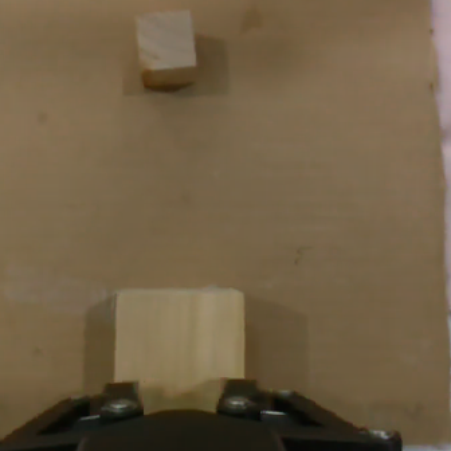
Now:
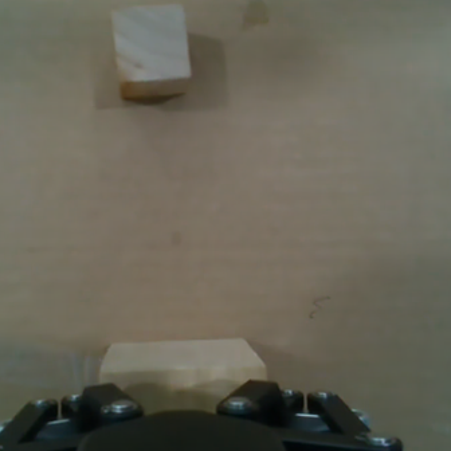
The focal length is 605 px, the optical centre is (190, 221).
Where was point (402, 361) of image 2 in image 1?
[373, 303]
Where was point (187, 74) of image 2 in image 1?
[193, 63]
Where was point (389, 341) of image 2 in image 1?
[363, 286]
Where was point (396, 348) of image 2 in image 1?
[368, 292]
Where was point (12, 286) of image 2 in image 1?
[55, 235]
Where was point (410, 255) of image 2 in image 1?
[380, 215]
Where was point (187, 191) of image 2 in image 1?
[195, 161]
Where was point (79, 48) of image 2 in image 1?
[111, 49]
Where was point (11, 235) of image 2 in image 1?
[55, 195]
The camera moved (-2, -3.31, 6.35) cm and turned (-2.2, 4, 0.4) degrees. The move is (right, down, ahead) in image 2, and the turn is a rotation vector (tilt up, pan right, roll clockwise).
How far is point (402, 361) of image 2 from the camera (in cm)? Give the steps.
In image 1: (373, 303)
Lens distortion: small
Corrected for the turn = (373, 303) rotated by (2.2, -4, -0.4) degrees = (328, 277)
Shift in y = 277 − 361 = -84 px
Pixels from centre = 277 − 221 = 56 px
Depth = (focal length × move down − pixels from centre × move ahead) ÷ shift = (605 × (-3.31) − 56 × 6.35) ÷ (-84) = (-2002.55 − 355.6) ÷ (-84) = -2358.15 ÷ (-84) = 28.1 cm
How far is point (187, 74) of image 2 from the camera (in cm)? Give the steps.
In image 1: (193, 63)
Lens distortion: small
Corrected for the turn = (193, 63) rotated by (2.2, -4, -0.4) degrees = (149, 38)
Shift in x = 149 − 187 = -38 px
Pixels from centre = 149 − 190 = -41 px
Depth = (focal length × move right − pixels from centre × move ahead) ÷ shift = (605 × (-2) − (-41) × 6.35) ÷ (-38) = (-1210 − (-260.35)) ÷ (-38) = -949.65 ÷ (-38) = 25.0 cm
